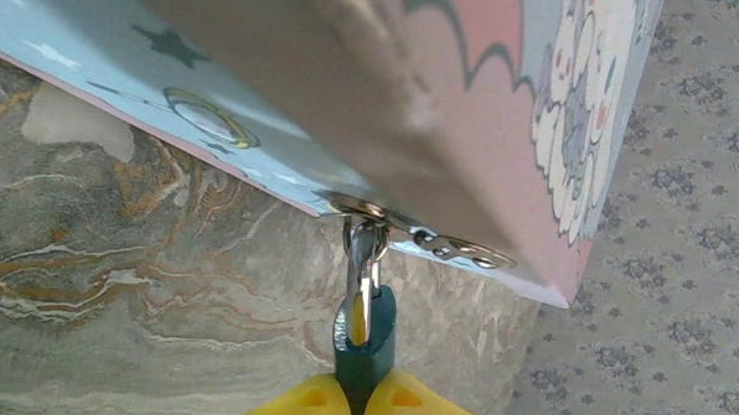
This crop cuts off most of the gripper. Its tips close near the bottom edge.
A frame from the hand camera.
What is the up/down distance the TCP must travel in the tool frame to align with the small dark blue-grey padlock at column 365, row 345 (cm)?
1.5 cm up

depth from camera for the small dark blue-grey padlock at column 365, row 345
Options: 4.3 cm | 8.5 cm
8.5 cm

